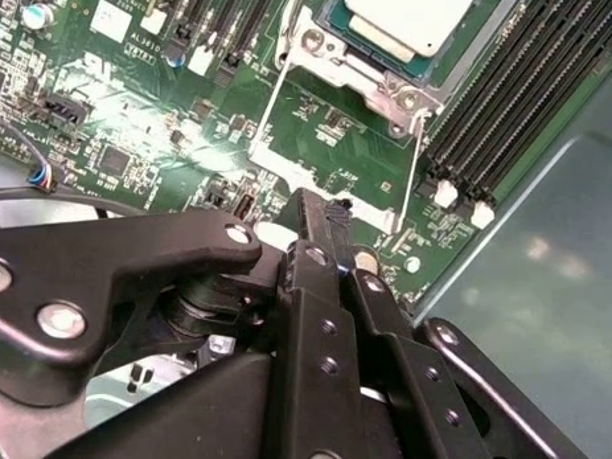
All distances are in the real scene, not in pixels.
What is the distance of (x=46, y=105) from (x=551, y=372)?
21.5cm

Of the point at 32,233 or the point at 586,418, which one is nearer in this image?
the point at 32,233

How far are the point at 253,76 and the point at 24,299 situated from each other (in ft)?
0.546

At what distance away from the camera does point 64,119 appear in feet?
0.709

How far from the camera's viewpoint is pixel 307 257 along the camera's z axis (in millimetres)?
122

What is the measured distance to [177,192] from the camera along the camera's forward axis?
23.7cm

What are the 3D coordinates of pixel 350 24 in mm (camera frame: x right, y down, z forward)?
(17, -78, 203)

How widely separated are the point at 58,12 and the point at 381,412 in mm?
193

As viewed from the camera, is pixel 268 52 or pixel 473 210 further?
pixel 473 210

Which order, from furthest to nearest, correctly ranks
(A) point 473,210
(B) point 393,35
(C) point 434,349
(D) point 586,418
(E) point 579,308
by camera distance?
(A) point 473,210 → (B) point 393,35 → (E) point 579,308 → (D) point 586,418 → (C) point 434,349

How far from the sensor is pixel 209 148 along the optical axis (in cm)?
22.9

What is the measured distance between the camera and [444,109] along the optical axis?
227 millimetres

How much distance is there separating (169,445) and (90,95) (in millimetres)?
188

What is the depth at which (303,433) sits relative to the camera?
0.219 feet

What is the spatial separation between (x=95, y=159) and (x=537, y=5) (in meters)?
0.191

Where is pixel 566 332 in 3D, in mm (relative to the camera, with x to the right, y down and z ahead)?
(90, 36, 185)

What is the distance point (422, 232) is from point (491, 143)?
0.050 metres

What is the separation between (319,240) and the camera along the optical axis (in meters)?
0.141

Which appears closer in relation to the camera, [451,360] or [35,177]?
[451,360]

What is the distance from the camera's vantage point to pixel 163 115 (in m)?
0.221

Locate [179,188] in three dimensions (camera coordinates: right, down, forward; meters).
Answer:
(-0.058, -0.019, 0.236)

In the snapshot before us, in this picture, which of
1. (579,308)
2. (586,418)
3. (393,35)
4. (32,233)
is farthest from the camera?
(393,35)

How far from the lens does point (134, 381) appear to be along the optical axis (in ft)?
0.597
